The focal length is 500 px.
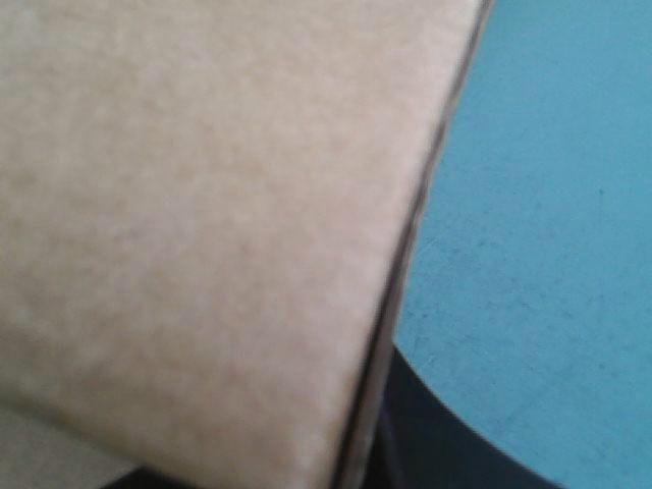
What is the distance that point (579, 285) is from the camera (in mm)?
235

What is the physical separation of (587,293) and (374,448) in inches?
7.76

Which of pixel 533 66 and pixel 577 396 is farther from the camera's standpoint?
pixel 533 66

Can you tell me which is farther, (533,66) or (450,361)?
(533,66)

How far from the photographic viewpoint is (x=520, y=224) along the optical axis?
0.245 m

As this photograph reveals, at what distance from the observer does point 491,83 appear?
272 mm

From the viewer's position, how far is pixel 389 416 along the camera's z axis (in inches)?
3.07

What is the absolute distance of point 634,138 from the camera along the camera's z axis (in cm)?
26.1

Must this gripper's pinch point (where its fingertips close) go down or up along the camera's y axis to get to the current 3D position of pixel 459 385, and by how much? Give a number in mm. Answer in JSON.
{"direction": "down", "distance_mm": 40}

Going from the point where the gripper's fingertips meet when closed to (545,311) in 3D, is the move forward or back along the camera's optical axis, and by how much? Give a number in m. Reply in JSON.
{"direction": "forward", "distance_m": 0.109}

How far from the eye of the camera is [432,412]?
81mm

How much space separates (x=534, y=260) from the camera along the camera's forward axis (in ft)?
0.784

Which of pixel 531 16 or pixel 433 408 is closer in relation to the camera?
pixel 433 408

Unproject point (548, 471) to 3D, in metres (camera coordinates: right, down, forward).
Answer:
(0.092, 0.103, 0.209)

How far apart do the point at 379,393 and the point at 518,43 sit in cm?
25.3

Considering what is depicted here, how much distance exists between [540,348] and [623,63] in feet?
0.542

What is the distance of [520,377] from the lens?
0.221 meters

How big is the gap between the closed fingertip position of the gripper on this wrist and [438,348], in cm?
11.7

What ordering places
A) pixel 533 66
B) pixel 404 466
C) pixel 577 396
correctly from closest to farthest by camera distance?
pixel 404 466 → pixel 577 396 → pixel 533 66

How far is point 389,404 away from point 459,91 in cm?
22.0

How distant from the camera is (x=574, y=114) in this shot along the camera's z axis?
0.266 m

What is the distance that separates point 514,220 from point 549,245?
19 mm

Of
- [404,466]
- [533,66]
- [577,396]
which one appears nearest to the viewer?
[404,466]

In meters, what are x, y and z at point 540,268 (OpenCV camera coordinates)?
(0.101, 0.022, 0.238)

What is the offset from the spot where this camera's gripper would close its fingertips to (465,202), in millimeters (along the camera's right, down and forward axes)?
(68, -41, 126)

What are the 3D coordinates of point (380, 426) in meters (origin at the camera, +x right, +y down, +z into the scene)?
(0.008, 0.031, 0.076)

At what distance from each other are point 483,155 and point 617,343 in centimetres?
10.6
